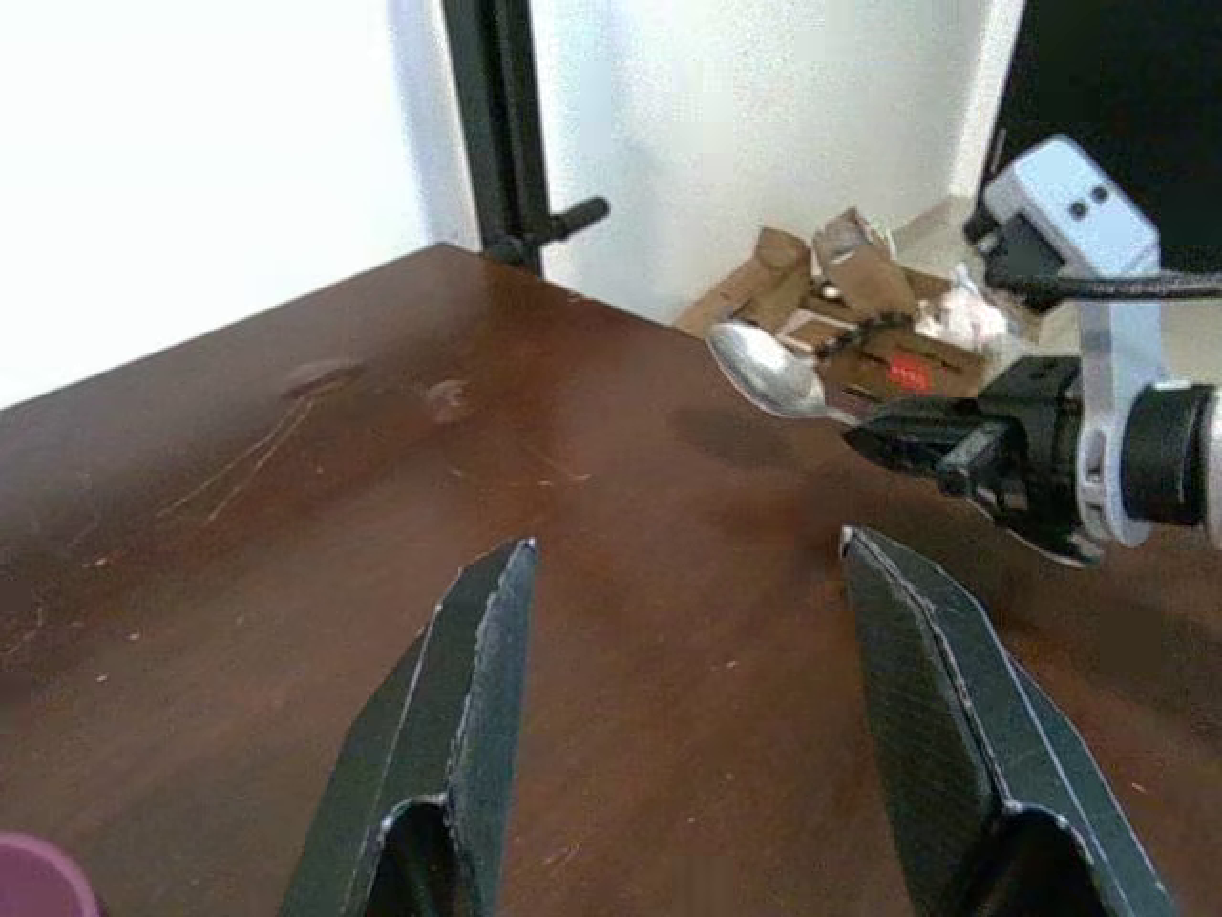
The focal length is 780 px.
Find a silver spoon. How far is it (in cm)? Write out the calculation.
Pixel: (783, 383)
Edges: (762, 410), (796, 356)
Apparent size = √((796 − 762)² + (410 − 356)²) = 64 px
True size ≈ 2.8 cm
Distance from the camera = focal length × true size / apparent size = 780 × 2.8 / 64 = 34.1 cm
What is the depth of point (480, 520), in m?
0.338
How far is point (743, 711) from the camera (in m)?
0.249
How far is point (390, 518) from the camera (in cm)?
34.1
